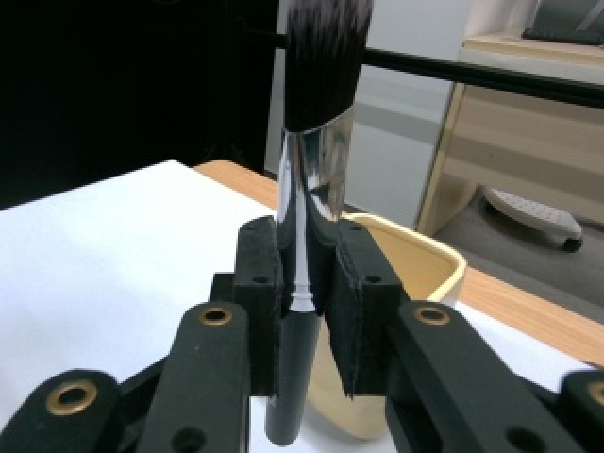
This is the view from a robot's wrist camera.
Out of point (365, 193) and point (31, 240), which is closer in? point (31, 240)
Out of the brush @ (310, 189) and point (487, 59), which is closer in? the brush @ (310, 189)
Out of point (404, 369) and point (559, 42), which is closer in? point (404, 369)
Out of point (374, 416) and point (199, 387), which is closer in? point (199, 387)
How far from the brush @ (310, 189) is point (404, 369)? about 3.8 centimeters
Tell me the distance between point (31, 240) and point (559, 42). about 150.6 centimeters
